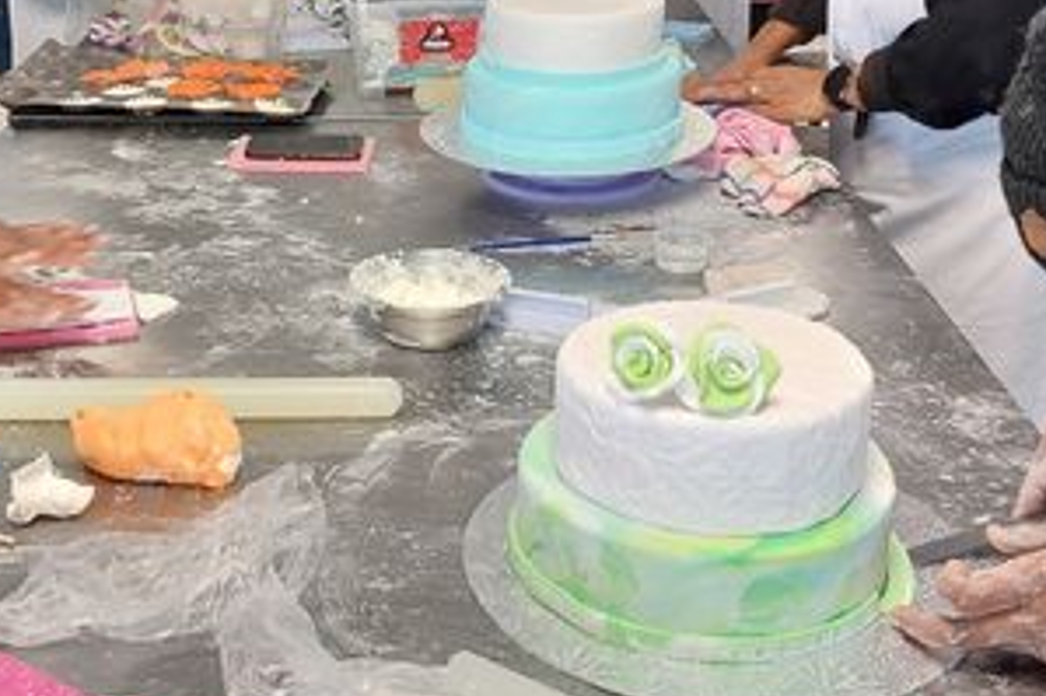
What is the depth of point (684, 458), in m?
1.08
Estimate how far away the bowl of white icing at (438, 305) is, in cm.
164.9
